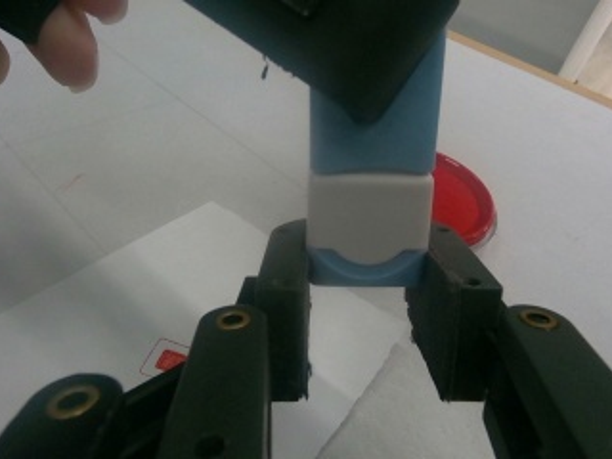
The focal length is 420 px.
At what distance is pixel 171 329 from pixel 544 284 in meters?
0.159

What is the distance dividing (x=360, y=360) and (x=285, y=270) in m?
0.077

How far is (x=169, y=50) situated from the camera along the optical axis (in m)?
0.294

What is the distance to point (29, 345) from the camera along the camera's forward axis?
0.133 meters

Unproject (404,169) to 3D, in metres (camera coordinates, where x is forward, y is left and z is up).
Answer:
(0.074, -0.018, 0.011)

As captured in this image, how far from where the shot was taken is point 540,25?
1.376m

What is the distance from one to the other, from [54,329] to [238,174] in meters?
0.104

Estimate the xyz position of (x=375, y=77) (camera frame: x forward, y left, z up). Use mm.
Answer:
(74, -13, 27)

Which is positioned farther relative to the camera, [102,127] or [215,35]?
[215,35]

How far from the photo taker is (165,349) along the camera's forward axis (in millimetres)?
138

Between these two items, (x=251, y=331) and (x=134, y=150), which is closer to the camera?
(x=251, y=331)

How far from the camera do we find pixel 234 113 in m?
0.249

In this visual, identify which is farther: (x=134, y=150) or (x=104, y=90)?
(x=104, y=90)

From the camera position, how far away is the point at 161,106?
0.796 ft

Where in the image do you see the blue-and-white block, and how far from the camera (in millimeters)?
(368, 224), 80 millimeters

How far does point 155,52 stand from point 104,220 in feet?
0.540

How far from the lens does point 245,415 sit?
49mm

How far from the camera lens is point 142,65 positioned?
10.73 inches
